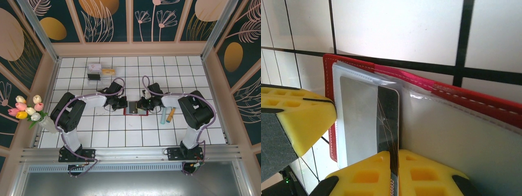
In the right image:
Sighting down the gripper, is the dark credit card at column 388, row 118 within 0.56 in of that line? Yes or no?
no
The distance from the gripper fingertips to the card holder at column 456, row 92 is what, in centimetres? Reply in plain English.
From the end effector fingertips to the card holder at column 456, row 92 it is 5.3 cm.
